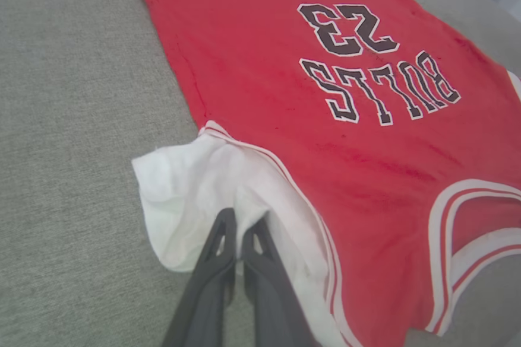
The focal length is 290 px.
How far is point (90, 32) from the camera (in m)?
0.216
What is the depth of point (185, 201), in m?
0.142
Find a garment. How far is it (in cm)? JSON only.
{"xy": [376, 122], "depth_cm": 23.2}
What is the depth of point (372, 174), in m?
0.206
